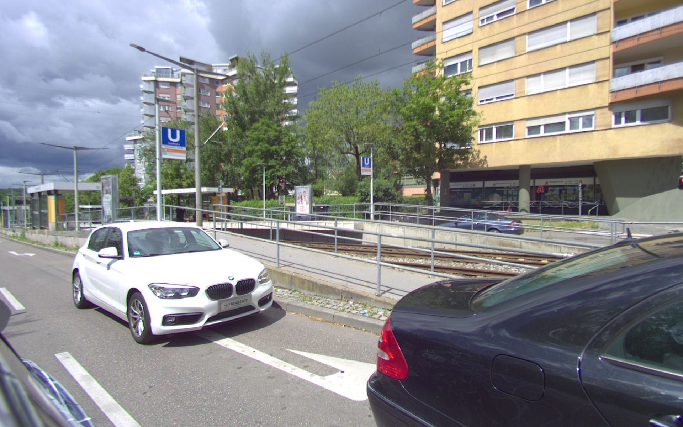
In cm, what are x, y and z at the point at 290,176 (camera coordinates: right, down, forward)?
(-664, -499, 5113)

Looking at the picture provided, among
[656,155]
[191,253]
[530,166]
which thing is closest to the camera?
[191,253]

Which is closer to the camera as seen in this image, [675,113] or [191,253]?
[191,253]

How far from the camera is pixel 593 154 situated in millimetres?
21196

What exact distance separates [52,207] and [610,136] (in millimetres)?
32885

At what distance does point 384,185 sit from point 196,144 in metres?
15.3

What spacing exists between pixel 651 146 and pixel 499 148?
805 centimetres

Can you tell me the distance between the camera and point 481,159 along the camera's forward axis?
84.9ft

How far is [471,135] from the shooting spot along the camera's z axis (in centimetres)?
2546

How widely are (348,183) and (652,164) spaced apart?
105ft

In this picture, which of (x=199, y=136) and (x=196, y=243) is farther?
(x=199, y=136)

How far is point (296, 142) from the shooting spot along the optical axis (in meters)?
53.3

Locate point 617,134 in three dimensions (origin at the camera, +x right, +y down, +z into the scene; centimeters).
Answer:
(1614, -435, 2037)

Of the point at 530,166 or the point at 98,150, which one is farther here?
the point at 98,150

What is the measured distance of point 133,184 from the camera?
70.3 m

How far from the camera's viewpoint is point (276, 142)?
171 ft

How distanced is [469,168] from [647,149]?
33.0 feet

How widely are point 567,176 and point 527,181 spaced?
11.2 ft

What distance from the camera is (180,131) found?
35.8 ft

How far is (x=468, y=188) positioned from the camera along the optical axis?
3001 centimetres

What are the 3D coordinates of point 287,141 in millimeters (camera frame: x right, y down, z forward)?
(-6880, -9789, 50222)

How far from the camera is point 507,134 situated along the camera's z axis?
2506cm

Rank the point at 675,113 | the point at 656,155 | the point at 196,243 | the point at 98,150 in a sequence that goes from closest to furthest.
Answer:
the point at 196,243 < the point at 675,113 < the point at 656,155 < the point at 98,150
